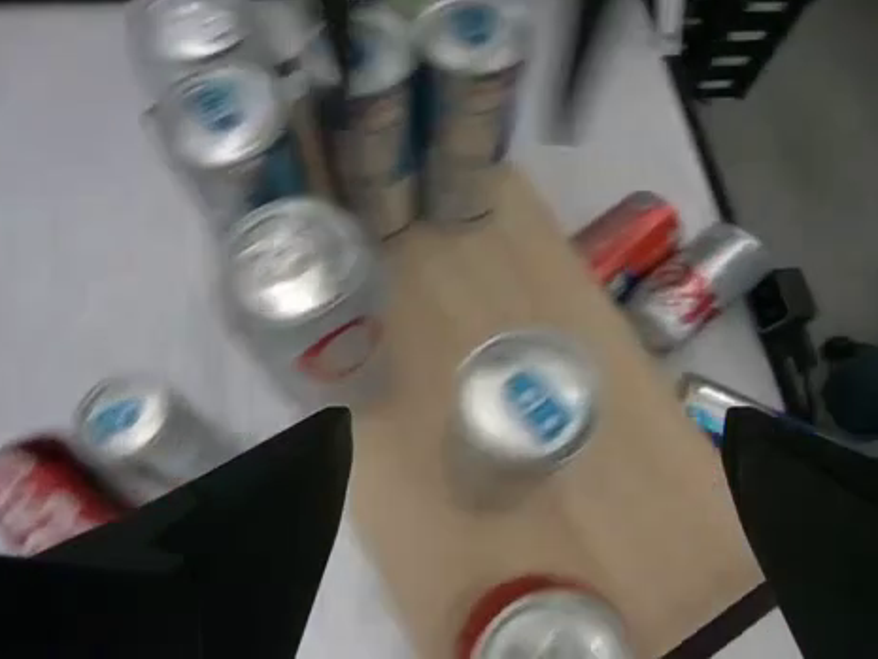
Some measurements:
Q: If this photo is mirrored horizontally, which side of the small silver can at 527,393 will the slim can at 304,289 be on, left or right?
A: Right
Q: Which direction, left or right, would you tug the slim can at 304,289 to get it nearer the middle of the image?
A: Right
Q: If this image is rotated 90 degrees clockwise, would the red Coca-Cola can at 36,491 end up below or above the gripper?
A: Above
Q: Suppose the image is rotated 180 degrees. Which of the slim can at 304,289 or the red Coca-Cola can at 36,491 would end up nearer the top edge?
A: The red Coca-Cola can
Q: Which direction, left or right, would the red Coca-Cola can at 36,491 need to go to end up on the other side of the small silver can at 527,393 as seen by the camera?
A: Right
